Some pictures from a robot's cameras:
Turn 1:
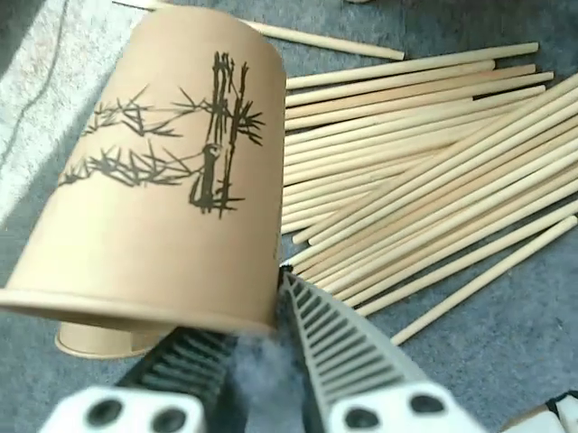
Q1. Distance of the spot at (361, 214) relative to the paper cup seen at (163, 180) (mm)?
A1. The distance separating the paper cup seen at (163, 180) and the spot at (361, 214) is roughly 168 millimeters.

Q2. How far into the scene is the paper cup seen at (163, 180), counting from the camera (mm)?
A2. The distance between the camera and the paper cup seen at (163, 180) comes out to 93 millimeters.

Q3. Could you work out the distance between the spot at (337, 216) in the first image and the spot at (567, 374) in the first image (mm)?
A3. A straight line from the spot at (337, 216) in the first image to the spot at (567, 374) in the first image would be 160 millimeters long.

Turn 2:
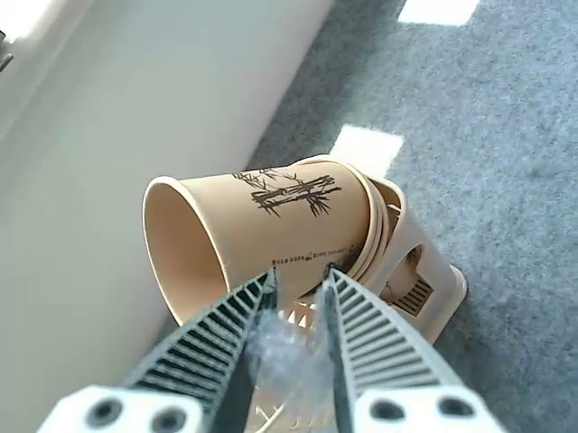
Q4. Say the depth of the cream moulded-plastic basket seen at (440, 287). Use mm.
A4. The camera depth at the cream moulded-plastic basket seen at (440, 287) is 281 millimeters.

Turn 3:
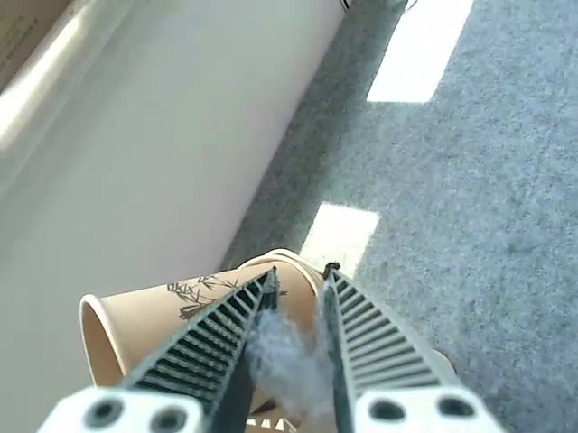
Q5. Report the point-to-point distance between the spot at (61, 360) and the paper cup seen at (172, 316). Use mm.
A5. The distance from the spot at (61, 360) to the paper cup seen at (172, 316) is 311 millimeters.

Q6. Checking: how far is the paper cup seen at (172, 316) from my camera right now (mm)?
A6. In this image, the depth of the paper cup seen at (172, 316) is roughly 147 millimeters.

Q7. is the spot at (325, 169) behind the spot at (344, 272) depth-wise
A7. Yes.

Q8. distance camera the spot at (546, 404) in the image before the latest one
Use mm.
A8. From the lens, the spot at (546, 404) in the image before the latest one is about 262 millimeters away.

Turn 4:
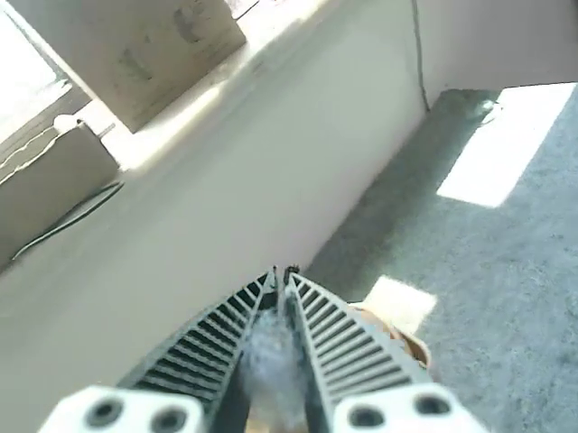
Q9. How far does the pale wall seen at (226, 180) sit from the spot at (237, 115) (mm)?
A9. From the spot at (237, 115) to the pale wall seen at (226, 180) it is 76 millimeters.

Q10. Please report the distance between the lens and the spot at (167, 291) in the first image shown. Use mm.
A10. The photo places the spot at (167, 291) in the first image shown at a depth of 84 millimeters.

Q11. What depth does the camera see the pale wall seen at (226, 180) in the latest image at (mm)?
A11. As far as I can tell, the pale wall seen at (226, 180) in the latest image is 467 millimeters from the camera.

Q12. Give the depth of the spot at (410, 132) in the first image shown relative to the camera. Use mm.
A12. Measured from the camera, the spot at (410, 132) in the first image shown is 230 millimeters away.

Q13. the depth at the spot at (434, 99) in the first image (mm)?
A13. From the lens, the spot at (434, 99) in the first image is about 223 millimeters away.

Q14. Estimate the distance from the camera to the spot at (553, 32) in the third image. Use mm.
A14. The spot at (553, 32) in the third image is at a depth of 378 millimeters.

